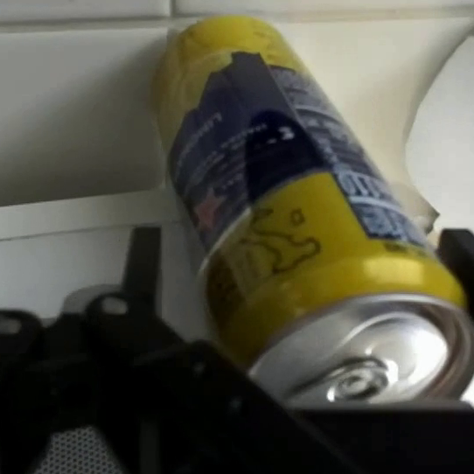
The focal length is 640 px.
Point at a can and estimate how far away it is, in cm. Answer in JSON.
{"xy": [333, 291], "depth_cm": 12.1}
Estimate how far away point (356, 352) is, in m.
0.126
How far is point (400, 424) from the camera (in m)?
0.093
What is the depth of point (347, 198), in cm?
13.6
